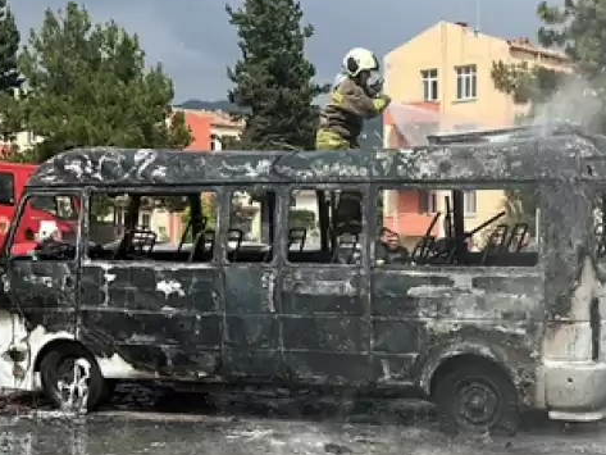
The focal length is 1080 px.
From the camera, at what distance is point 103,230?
9.20 metres

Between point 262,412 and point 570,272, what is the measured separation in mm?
3058

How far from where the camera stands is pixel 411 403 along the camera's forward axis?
966 centimetres

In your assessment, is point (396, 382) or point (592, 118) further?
point (592, 118)

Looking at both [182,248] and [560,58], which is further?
[560,58]

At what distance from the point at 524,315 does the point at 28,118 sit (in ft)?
77.3

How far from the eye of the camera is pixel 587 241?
7.76 m

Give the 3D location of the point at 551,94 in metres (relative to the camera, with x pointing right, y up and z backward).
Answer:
(5.27, 2.83, -23.27)

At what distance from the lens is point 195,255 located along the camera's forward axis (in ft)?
29.5

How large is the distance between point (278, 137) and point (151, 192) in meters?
31.0

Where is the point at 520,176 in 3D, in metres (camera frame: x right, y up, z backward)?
(1.57, 0.37, -7.92)

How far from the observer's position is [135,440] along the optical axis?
812 cm

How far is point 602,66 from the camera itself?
22.4 metres

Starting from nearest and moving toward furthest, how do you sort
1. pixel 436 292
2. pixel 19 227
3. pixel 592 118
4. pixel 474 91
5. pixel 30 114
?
pixel 436 292 < pixel 19 227 < pixel 592 118 < pixel 30 114 < pixel 474 91

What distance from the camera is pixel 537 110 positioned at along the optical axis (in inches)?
863

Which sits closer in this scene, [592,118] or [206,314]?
[206,314]

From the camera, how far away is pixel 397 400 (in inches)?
378

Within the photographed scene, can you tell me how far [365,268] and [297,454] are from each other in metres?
1.54

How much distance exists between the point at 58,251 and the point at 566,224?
4.30 meters

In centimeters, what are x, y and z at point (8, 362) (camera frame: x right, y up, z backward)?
(-257, -117, -934)

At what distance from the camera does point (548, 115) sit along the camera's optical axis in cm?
1858

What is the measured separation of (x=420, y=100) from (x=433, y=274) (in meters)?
40.2

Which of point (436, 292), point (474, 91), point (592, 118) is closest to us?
point (436, 292)
